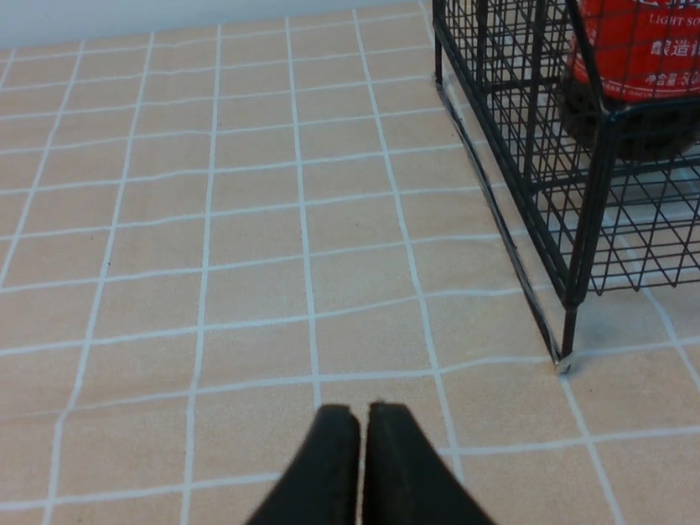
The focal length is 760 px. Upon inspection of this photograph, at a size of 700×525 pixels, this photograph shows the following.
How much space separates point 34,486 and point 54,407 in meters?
0.036

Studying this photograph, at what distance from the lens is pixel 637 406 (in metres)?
0.281

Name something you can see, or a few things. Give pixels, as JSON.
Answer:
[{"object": "mesh", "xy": [652, 34]}]

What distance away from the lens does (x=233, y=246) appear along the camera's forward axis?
0.365 meters

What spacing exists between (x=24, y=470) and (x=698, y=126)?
0.966 feet

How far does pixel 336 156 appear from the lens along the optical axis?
0.417m

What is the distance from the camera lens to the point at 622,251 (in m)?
0.342

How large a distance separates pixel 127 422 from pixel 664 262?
0.777 ft

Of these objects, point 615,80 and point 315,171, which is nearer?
point 615,80

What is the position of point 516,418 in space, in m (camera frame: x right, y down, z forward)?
(0.062, 0.058, 0.281)

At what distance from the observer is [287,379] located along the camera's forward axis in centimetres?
30.1

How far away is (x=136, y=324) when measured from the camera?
1.078ft

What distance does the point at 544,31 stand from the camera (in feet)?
0.891

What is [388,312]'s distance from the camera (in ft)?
1.071

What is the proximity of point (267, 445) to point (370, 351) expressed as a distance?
0.059m

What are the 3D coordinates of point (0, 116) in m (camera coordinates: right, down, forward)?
(-0.215, -0.089, 0.468)

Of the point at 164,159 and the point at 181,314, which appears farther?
the point at 164,159
